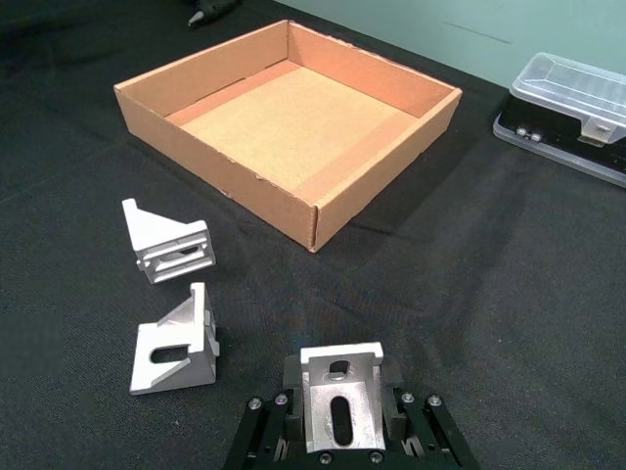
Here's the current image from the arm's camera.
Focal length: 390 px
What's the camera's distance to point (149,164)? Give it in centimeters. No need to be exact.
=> Somewhere near 30 centimetres.
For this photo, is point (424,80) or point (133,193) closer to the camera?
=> Point (133,193).
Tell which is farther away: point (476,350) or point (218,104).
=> Point (218,104) sits farther back.
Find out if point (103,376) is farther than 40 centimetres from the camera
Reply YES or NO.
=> NO
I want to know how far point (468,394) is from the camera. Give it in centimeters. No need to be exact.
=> Looks like 20 centimetres.
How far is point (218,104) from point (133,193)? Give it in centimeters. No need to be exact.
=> Roughly 13 centimetres in a straight line.
